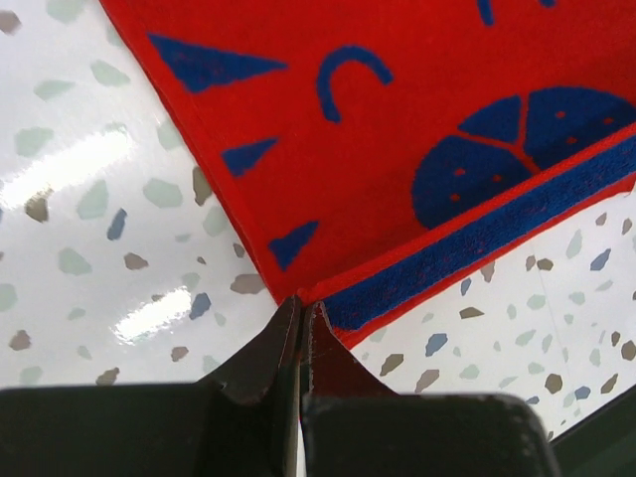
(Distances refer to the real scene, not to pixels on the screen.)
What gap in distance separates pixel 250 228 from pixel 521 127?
6.21 inches

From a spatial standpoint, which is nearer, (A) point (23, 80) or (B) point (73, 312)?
(A) point (23, 80)

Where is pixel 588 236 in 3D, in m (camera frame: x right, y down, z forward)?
(0.182, -0.004, 0.263)

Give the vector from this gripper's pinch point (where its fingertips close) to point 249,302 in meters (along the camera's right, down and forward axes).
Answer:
(-0.033, 0.009, 0.065)

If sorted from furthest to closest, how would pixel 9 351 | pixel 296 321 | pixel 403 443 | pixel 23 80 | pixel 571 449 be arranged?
pixel 571 449, pixel 9 351, pixel 23 80, pixel 296 321, pixel 403 443

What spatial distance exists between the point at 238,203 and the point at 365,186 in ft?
0.214

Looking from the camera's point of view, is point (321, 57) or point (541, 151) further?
point (541, 151)

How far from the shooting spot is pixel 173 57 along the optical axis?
17.4cm

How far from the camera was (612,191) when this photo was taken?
0.844ft

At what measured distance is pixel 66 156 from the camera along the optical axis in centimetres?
17.5

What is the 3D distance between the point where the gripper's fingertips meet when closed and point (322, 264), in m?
0.049

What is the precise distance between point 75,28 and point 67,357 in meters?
0.156

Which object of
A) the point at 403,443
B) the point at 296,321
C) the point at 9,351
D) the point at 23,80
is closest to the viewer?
the point at 403,443

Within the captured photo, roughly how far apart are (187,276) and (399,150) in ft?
0.425

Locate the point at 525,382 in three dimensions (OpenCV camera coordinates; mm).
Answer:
(147, 103, 280)

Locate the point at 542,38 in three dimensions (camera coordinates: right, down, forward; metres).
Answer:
(0.120, -0.112, 0.210)

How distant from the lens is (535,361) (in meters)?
0.278

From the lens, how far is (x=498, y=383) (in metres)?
0.274

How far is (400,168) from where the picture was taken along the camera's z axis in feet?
0.672

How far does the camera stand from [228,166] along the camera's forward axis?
0.188m

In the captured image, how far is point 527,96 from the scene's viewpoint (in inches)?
8.39

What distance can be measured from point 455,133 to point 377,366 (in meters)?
0.147

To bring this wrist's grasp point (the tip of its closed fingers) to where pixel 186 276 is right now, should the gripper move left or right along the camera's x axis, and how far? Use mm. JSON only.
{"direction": "left", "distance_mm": 64}

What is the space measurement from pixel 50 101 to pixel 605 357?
0.391 metres

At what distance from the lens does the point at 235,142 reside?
187 mm

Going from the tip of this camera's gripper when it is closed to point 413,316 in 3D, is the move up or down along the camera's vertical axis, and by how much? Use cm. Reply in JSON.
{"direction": "down", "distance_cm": 2.2}
